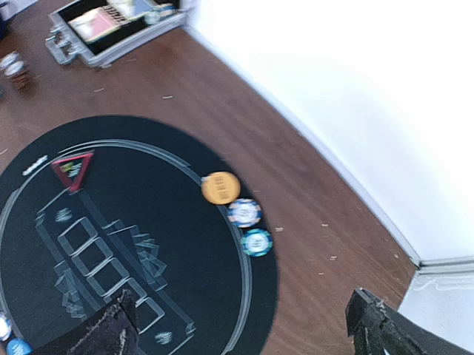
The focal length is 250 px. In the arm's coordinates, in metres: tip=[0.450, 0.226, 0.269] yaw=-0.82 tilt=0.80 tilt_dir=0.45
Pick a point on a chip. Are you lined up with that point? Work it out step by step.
Chip: at (257, 243)
Going straight down, the gripper lands at: (190, 275)
Offset right in the picture ≈ 0.095 m
Offset up in the picture ≈ 0.046 m
Picture right, in the arm's axes = (cos(yaw), sin(yaw)) = (cos(-0.82), sin(-0.82)) = (0.682, -0.731)
Picture up, in the arm's axes = (-sin(yaw), cos(yaw)) = (0.731, 0.682)
Move = offset right × picture right + offset up × picture up = 0.095 × (0.682, -0.731) + 0.046 × (0.731, 0.682) = (0.098, -0.038) m
New position = tip + move = (0.450, 0.226) + (0.098, -0.038) = (0.548, 0.188) m
Length of the move = √(0.098² + (-0.038)²) = 0.105 m
Lined up (within 0.02 m)? 0.105 ≥ 0.02, so no
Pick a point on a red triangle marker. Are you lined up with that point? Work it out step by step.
Red triangle marker: at (69, 168)
Going straight down, the gripper lands at: (190, 275)
Offset right in the picture ≈ -0.191 m
Offset up in the picture ≈ 0.138 m
Picture right, in the arm's axes = (cos(yaw), sin(yaw)) = (cos(-0.82), sin(-0.82)) = (0.682, -0.731)
Picture up, in the arm's axes = (-sin(yaw), cos(yaw)) = (0.731, 0.682)
Move = offset right × picture right + offset up × picture up = -0.191 × (0.682, -0.731) + 0.138 × (0.731, 0.682) = (-0.029, 0.234) m
New position = tip + move = (0.450, 0.226) + (-0.029, 0.234) = (0.421, 0.460) m
Length of the move = √((-0.029)² + 0.234²) = 0.236 m
Lined up (within 0.02 m)? 0.236 ≥ 0.02, so no
